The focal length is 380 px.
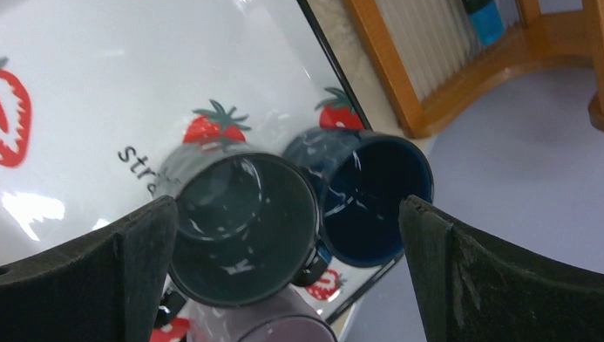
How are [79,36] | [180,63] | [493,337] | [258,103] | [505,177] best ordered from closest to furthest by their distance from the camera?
[493,337] → [79,36] → [180,63] → [258,103] → [505,177]

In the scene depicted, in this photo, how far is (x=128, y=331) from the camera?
10.4cm

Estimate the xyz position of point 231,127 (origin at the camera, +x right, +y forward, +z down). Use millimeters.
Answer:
(-52, 277, -32)

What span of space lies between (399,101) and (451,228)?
0.739 ft

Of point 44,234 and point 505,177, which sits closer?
point 44,234

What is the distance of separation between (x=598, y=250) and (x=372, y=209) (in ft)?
0.526

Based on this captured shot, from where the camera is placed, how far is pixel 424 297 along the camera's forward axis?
12.5 centimetres

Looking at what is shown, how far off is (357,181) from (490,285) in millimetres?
237

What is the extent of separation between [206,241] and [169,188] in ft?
0.236

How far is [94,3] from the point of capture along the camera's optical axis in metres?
0.221

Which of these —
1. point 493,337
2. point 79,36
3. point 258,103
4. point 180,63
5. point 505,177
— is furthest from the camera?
point 505,177

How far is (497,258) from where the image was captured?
8.5 centimetres

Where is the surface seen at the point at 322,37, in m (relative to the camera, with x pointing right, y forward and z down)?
(0.015, 0.278, -0.099)

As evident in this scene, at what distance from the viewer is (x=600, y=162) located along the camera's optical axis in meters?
0.293

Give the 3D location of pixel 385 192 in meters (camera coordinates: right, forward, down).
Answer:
(0.064, 0.293, 0.016)

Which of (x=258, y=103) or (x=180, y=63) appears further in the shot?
(x=258, y=103)

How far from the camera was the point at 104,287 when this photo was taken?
0.091 metres

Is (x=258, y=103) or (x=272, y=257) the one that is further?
(x=258, y=103)

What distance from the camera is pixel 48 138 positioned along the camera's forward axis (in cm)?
22.7

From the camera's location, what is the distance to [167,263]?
139 millimetres

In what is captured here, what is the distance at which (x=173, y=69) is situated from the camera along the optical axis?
0.250 meters

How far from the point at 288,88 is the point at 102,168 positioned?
0.143 metres

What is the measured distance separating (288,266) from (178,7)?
0.180 metres
